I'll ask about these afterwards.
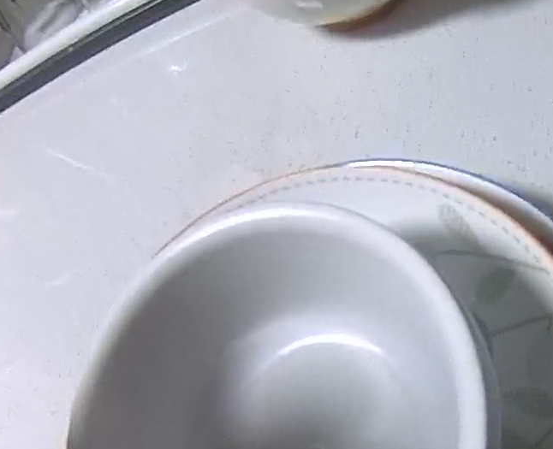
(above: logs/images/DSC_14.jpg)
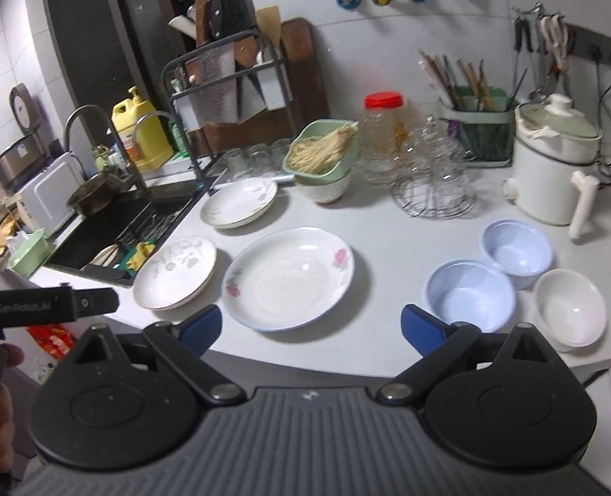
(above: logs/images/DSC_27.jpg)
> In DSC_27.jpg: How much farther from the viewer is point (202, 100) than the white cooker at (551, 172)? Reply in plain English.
24.7 cm more distance.
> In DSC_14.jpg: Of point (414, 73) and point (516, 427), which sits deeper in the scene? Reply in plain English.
Looks like point (414, 73).
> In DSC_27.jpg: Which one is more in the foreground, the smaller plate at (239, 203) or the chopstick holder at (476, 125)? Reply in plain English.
The chopstick holder is closer to the camera.
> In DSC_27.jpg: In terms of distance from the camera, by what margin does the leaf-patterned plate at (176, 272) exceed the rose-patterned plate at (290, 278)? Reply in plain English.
8.4 cm farther.
